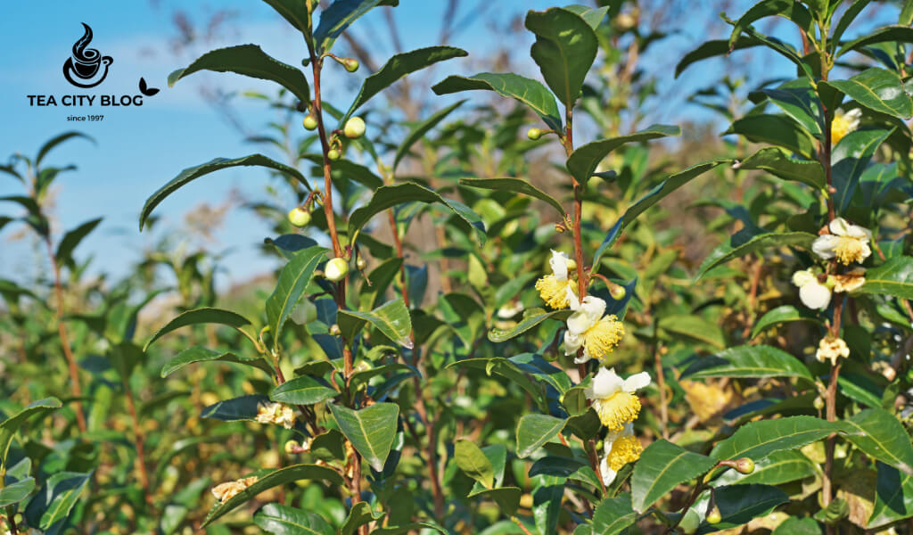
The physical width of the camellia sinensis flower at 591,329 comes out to 0.039 m.
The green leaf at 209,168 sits 0.416 m from the camera.
